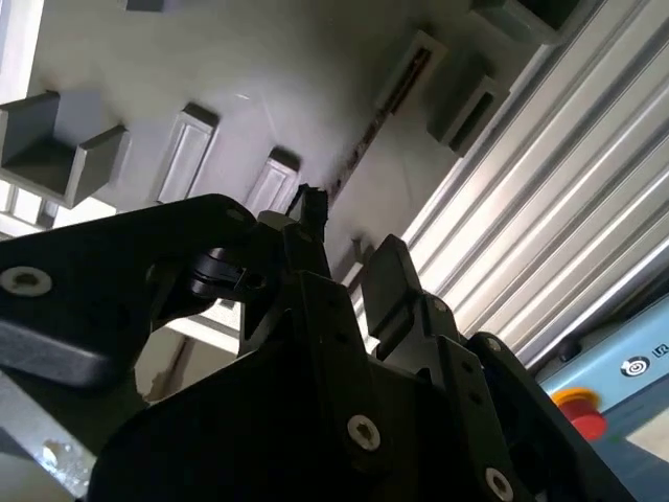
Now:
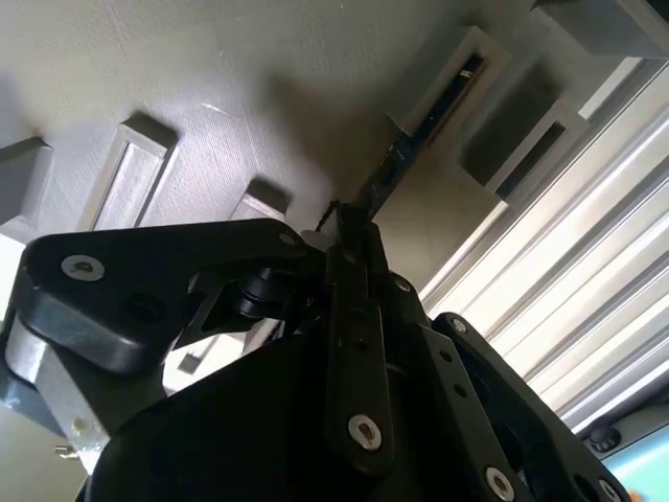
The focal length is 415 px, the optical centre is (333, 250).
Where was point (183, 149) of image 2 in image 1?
[222, 127]
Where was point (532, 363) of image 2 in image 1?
[502, 289]
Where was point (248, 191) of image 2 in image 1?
[270, 156]
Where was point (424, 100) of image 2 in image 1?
[390, 83]
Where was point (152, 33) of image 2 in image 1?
[199, 47]
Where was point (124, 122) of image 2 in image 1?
[183, 110]
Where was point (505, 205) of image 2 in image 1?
[465, 159]
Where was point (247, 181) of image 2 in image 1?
[269, 149]
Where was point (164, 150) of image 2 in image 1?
[211, 128]
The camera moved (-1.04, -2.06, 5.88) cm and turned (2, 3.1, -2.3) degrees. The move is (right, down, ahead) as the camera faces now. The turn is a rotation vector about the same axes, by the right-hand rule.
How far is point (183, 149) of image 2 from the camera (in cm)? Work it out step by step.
In image 1: (222, 127)
Lens distortion: small
With the camera's turn undone = (222, 127) rotated by (-2, -3.1, 2.3) degrees = (204, 136)
Parallax in x = 204 - 183 = 21 px
Pixels from centre = 204 - 333 = -129 px
Depth = (focal length · move right - pixels from centre · move ahead) / parallax = (415 · (-1.04) - (-129) · 5.88) / 21 = (-431.6 - (-758.52)) / 21 = 326.92 / 21 = 15.6 cm
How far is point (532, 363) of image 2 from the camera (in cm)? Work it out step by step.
In image 1: (502, 289)
Lens distortion: small
With the camera's turn undone = (502, 289) rotated by (-2, -3.1, 2.3) degrees = (475, 309)
Parallax in x = 475 - 532 = -57 px
Pixels from centre = 475 - 333 = 142 px
Depth = (focal length · move right - pixels from centre · move ahead) / parallax = (415 · (-1.04) - 142 · 5.88) / (-57) = (-431.6 - 834.96) / (-57) = -1266.56 / (-57) = 22.2 cm
